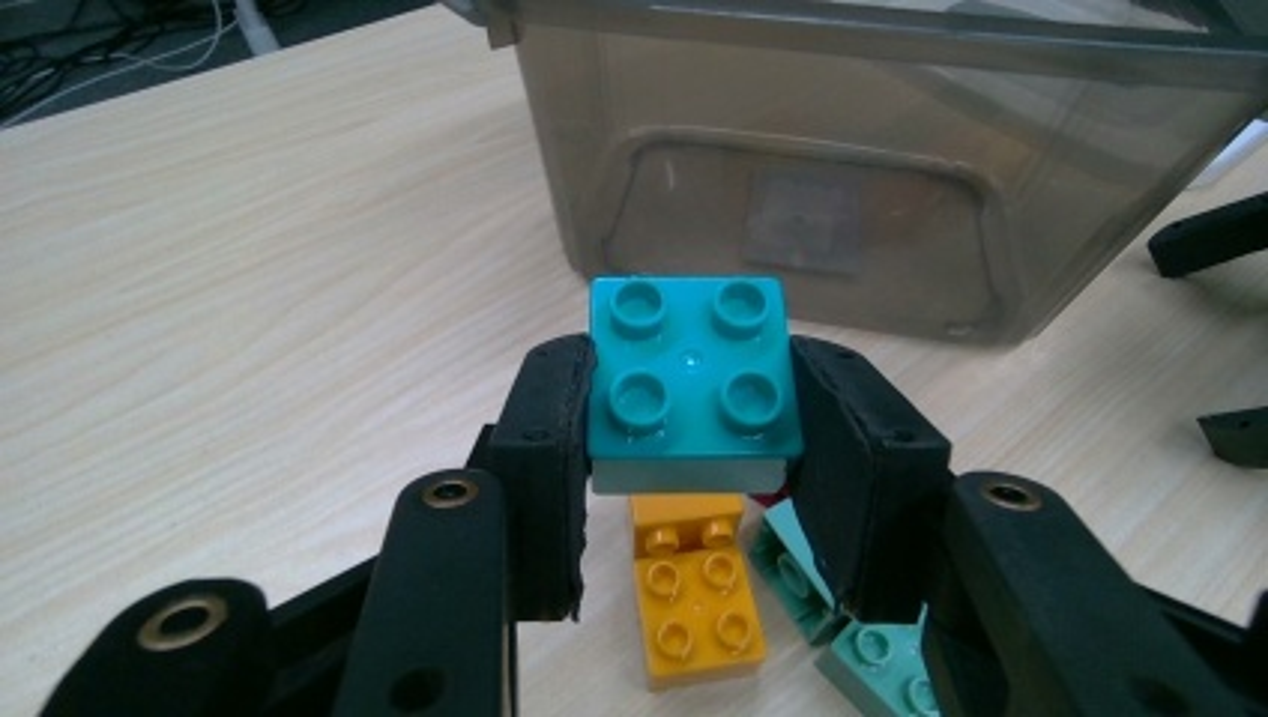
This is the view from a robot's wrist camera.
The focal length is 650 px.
Q1. Would the teal toy brick located at (x=692, y=392) need a longer hook than the yellow brick located at (x=698, y=607) to pull it in to the camera?
A1. no

Q2. If the gripper traveled in a straight line from the camera to each object, which trip would be longer, the teal toy brick located at (x=692, y=392) or the yellow brick located at (x=698, y=607)?
A2. the yellow brick

Q3. Reading the image from its top edge downward, does the teal toy brick located at (x=692, y=392) come before the yellow brick located at (x=698, y=607)?
A3. yes

